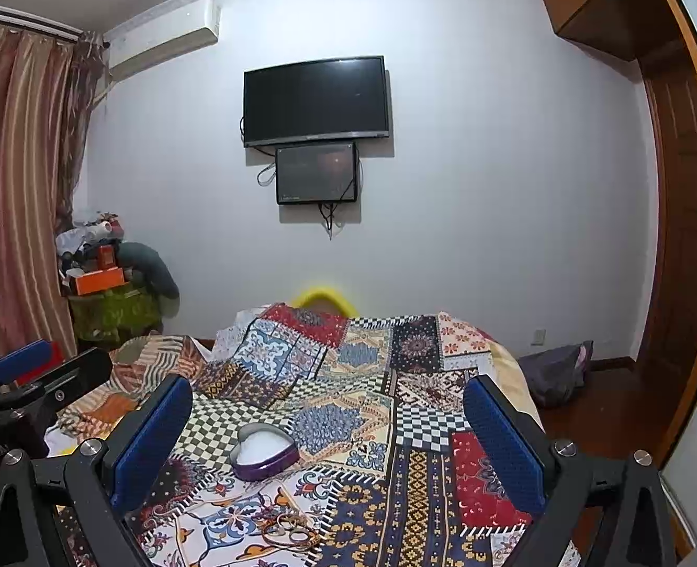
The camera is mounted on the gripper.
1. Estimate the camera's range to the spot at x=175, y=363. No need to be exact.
105 cm.
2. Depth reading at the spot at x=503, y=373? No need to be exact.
72 cm.
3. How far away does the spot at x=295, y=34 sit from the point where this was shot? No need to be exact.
137 cm.
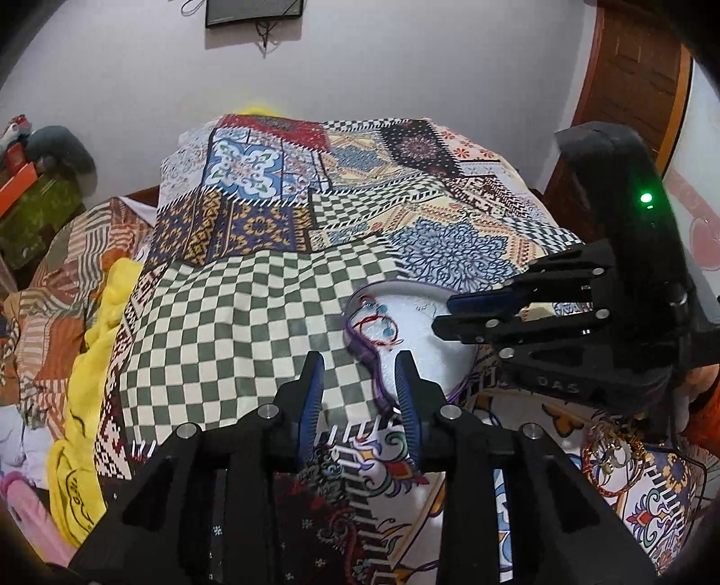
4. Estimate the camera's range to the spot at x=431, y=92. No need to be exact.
113 cm.
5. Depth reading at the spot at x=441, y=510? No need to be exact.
12 cm.
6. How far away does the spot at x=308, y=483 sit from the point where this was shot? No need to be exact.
13 cm.
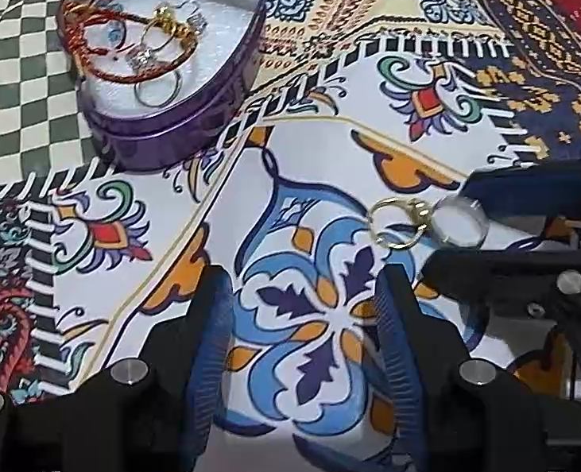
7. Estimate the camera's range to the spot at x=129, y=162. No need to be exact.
20 cm.
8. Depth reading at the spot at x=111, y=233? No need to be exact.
18 cm.
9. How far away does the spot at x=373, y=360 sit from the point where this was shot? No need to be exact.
13 cm.
